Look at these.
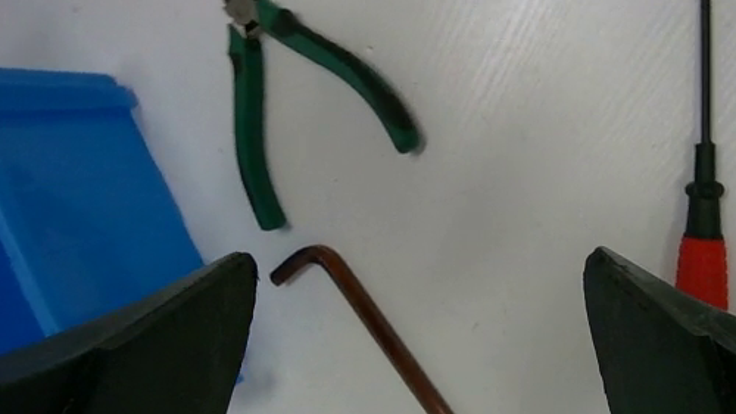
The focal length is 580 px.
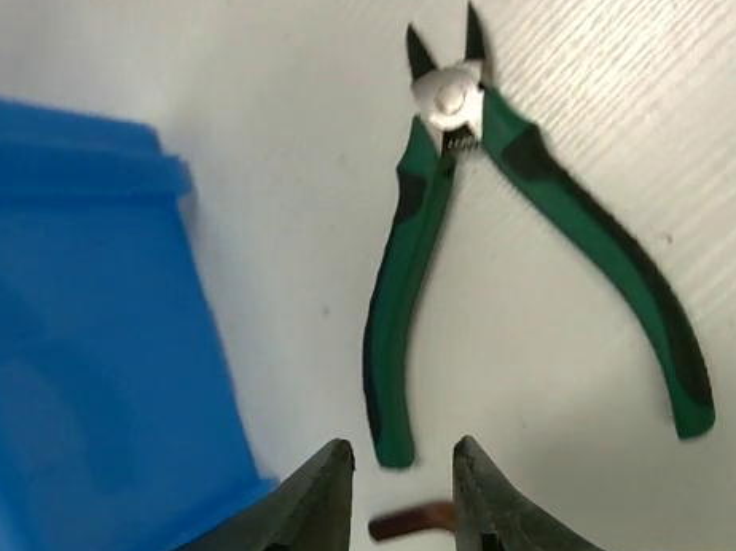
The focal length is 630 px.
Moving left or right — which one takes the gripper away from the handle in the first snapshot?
Right
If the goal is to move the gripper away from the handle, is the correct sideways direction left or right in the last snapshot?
Left
